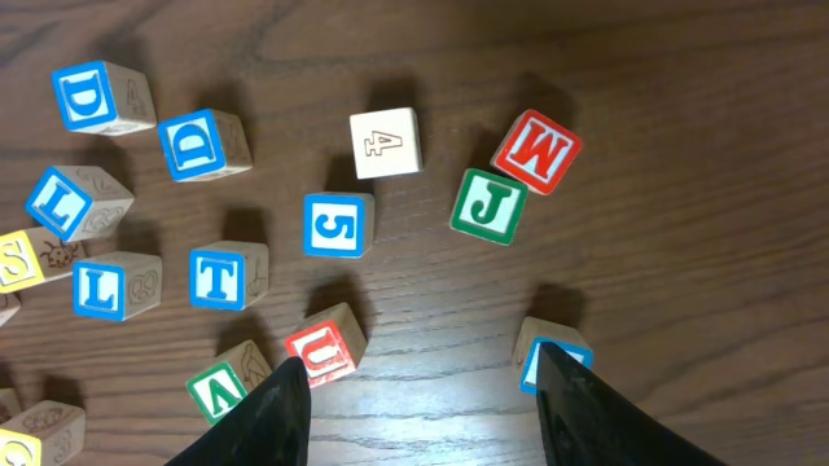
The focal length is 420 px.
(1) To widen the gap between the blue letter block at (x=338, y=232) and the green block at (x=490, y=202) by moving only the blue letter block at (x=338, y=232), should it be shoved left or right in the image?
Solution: Left
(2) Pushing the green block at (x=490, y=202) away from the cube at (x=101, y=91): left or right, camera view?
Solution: Right
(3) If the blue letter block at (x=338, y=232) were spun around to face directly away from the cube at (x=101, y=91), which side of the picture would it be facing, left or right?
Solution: Right
